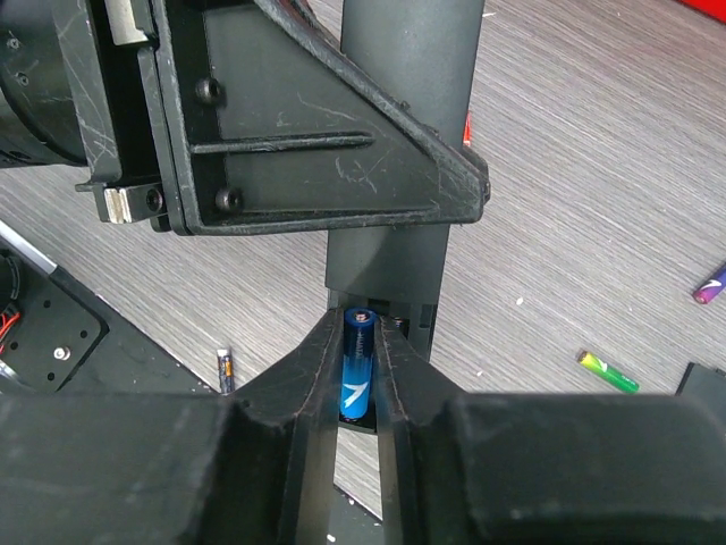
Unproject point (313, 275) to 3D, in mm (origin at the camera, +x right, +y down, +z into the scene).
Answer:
(-40, 2, 345)

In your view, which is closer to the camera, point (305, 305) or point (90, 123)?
point (90, 123)

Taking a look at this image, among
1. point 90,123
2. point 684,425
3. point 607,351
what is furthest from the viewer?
point 607,351

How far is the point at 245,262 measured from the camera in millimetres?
350

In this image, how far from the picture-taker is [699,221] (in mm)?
334

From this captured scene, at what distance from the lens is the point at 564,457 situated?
3.2cm

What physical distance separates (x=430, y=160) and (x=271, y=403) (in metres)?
0.076

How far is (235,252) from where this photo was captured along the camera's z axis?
1.152 ft

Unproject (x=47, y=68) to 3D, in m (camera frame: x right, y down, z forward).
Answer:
(-0.090, -0.058, 0.125)

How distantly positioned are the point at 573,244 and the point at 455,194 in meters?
0.255

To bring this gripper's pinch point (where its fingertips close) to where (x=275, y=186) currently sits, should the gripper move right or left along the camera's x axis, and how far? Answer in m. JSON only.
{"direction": "left", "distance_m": 0.023}

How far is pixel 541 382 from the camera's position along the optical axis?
325 mm

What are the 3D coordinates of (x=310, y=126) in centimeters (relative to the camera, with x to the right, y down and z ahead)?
(-1.5, -4.0, 12.3)

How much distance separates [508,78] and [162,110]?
0.317 m

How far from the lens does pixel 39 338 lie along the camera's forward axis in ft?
1.122

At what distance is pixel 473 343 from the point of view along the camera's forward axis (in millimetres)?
331

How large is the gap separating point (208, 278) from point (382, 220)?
260 millimetres

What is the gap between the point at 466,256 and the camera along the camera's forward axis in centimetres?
34.1

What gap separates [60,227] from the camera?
0.363 metres

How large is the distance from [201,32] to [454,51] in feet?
0.223

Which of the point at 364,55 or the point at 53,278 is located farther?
the point at 53,278

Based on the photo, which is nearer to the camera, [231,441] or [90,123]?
[231,441]

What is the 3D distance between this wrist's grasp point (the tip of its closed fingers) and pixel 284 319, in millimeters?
202

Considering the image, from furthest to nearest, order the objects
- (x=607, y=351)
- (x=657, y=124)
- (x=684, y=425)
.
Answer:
(x=657, y=124), (x=607, y=351), (x=684, y=425)

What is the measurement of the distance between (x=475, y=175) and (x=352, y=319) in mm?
57

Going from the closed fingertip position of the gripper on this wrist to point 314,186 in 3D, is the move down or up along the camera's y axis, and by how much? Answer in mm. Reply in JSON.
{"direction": "up", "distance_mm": 42}

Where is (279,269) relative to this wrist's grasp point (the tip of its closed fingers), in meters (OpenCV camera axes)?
(-0.064, -0.020, 0.198)
